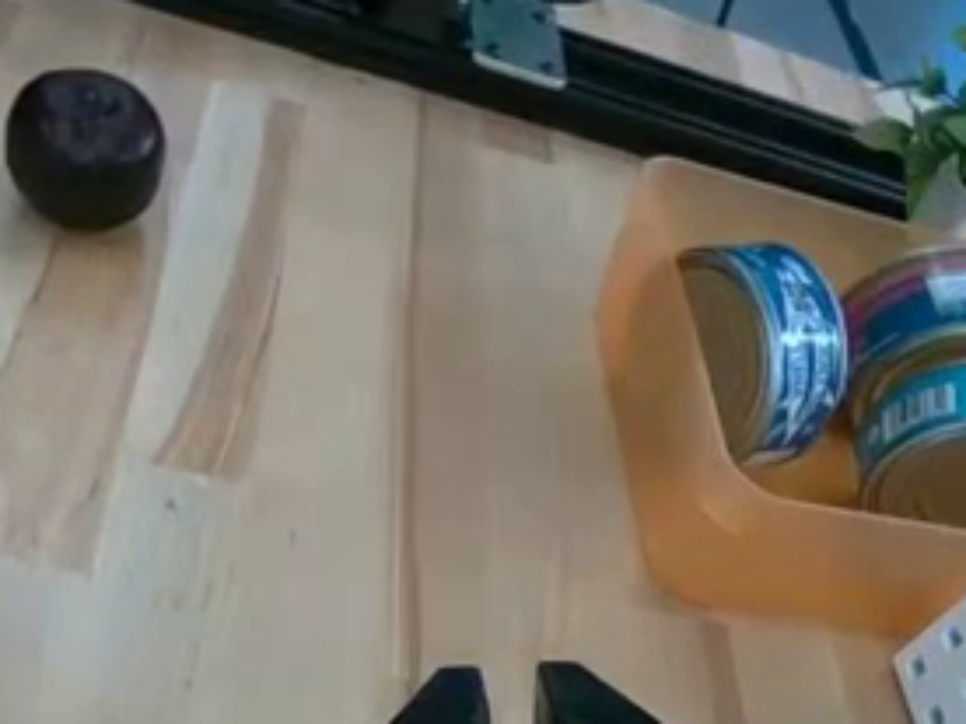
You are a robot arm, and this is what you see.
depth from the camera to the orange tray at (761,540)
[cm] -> 37.6 cm from the camera.
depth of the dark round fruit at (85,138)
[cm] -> 39.8 cm from the camera.
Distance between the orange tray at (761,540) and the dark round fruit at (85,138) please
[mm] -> I'd say 270 mm.
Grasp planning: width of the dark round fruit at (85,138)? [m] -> Approximately 0.053 m.
